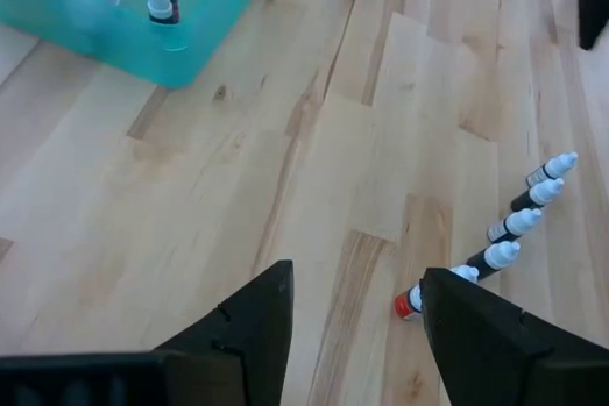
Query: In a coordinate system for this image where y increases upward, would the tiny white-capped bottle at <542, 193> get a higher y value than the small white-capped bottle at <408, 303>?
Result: yes
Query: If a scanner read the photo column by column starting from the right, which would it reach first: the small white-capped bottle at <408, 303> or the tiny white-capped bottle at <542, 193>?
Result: the tiny white-capped bottle
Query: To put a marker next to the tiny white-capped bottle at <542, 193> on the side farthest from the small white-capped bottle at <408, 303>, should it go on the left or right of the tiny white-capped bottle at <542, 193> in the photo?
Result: right
